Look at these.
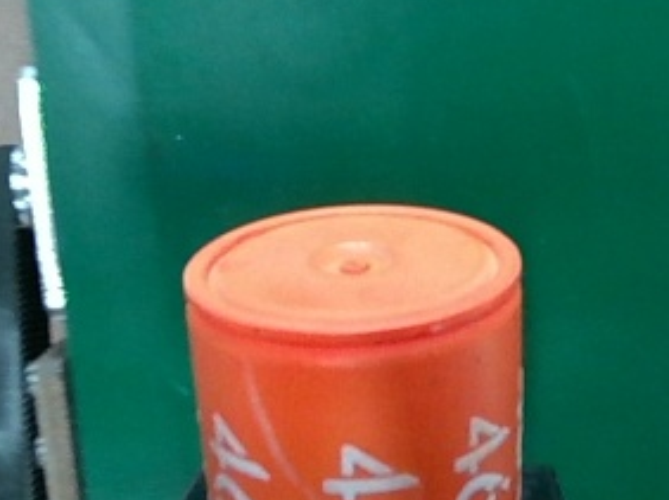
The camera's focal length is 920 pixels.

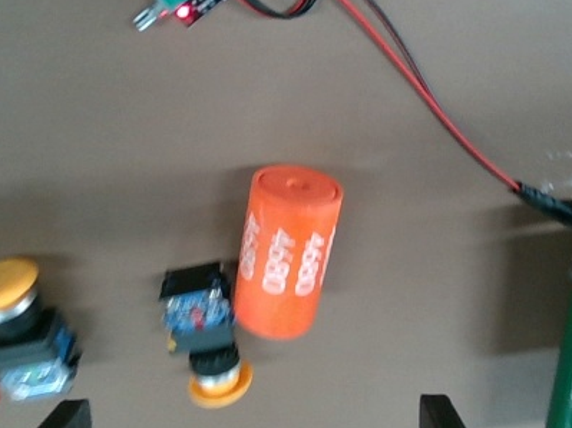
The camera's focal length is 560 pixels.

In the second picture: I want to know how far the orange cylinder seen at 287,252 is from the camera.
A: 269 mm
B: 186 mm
A
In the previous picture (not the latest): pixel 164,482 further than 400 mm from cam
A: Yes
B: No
B
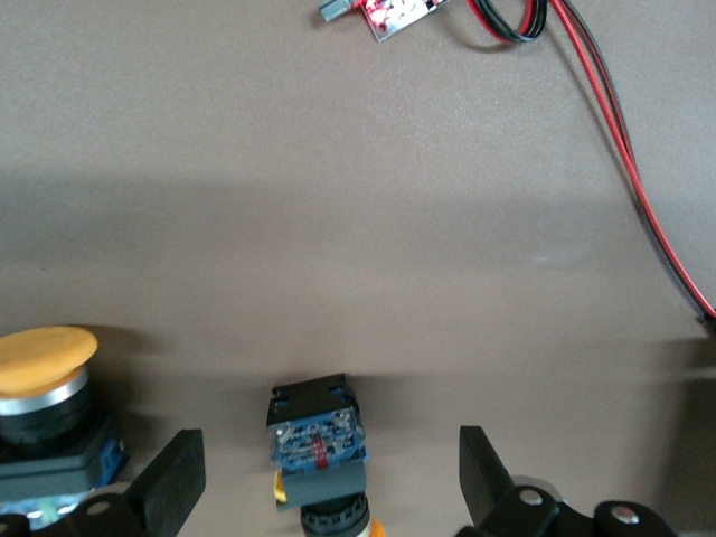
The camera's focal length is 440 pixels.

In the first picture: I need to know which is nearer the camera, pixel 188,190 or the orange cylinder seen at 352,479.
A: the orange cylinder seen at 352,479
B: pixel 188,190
A
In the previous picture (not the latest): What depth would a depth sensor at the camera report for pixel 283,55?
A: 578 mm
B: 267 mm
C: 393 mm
B
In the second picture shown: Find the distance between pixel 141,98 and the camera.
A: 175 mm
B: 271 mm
B
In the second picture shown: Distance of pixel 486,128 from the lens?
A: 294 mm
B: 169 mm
A
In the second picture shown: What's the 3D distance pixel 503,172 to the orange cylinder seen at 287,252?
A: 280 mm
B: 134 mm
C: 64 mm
B
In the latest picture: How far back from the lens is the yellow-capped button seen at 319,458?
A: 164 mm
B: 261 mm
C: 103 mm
A
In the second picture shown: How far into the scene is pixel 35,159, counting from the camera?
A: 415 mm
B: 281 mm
B
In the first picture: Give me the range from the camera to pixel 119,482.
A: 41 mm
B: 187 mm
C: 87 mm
B
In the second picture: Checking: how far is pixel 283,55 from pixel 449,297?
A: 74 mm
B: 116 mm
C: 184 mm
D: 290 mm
C
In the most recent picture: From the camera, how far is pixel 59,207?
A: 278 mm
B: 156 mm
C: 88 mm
B
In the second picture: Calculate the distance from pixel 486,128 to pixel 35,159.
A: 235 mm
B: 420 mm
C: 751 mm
A
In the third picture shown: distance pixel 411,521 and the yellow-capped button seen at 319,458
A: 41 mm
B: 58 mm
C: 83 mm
C
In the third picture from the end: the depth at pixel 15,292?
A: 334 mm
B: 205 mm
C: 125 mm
B
